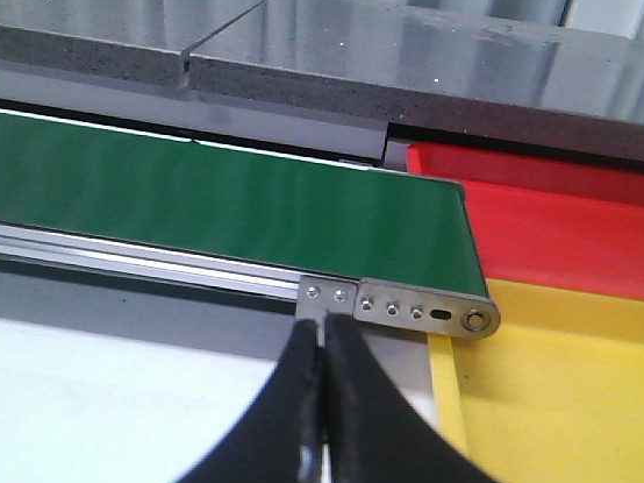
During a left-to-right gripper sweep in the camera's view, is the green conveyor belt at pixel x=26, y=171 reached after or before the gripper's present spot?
before
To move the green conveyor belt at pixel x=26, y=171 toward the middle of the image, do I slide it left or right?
right
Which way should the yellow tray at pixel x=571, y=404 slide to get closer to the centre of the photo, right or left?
left
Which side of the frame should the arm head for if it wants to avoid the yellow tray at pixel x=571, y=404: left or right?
left
